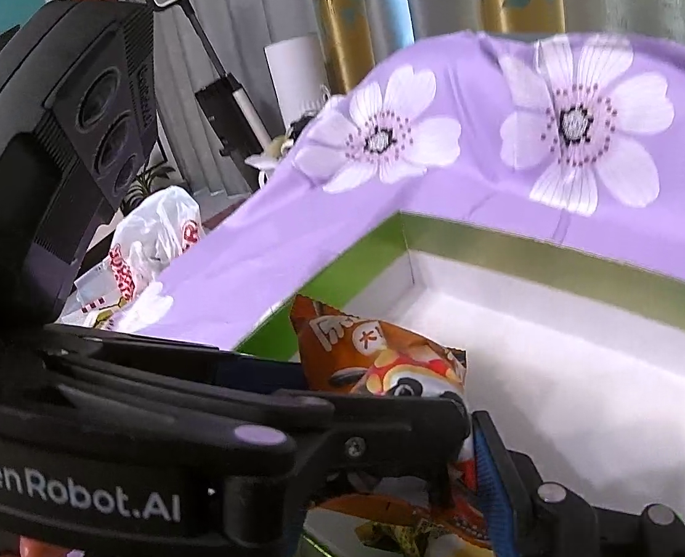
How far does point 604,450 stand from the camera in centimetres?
15.2

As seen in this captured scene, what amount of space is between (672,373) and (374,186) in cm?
39.1

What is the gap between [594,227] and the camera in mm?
324

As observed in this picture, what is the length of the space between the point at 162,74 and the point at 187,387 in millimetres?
2304

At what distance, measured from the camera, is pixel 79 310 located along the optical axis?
0.737 metres

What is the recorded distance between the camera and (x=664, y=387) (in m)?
0.162

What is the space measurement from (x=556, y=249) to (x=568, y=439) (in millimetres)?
110

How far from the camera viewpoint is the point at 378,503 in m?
0.099

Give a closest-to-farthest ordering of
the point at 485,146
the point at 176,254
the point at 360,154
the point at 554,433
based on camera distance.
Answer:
the point at 554,433, the point at 485,146, the point at 360,154, the point at 176,254

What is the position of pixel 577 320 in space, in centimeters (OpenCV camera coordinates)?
(14.9, 2.4, 20.7)

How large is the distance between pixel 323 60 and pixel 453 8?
1.375ft

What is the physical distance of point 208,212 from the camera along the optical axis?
6.190ft

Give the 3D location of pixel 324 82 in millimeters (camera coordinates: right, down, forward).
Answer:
(-70, -585, 1026)

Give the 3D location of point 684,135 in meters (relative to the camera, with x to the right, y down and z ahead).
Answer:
(0.339, -0.166, 0.249)

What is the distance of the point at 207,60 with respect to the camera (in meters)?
1.446

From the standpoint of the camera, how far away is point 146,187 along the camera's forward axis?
6.653 feet

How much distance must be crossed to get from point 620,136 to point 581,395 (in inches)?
11.90

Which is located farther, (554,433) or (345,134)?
(345,134)

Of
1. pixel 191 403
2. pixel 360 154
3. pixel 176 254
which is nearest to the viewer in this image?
pixel 191 403

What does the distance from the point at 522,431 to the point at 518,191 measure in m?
0.338

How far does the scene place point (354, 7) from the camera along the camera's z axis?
90.5 cm

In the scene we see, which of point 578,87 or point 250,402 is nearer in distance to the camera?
point 250,402

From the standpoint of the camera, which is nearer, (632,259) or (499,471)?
(499,471)
